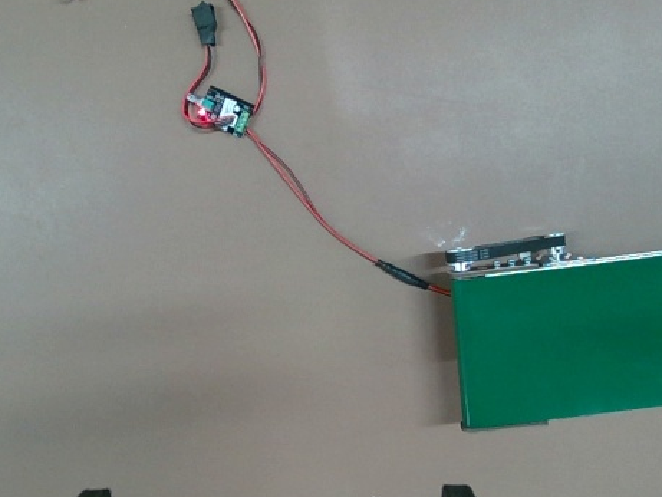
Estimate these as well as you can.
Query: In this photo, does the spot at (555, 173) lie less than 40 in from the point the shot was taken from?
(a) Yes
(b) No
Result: a
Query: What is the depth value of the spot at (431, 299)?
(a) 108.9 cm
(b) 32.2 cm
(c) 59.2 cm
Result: c
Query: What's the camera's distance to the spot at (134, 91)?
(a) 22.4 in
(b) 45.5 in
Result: a
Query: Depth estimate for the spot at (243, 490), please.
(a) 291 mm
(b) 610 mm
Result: b
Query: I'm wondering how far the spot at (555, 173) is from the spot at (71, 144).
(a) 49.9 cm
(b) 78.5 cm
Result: a
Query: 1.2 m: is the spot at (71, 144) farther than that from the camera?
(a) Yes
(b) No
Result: b
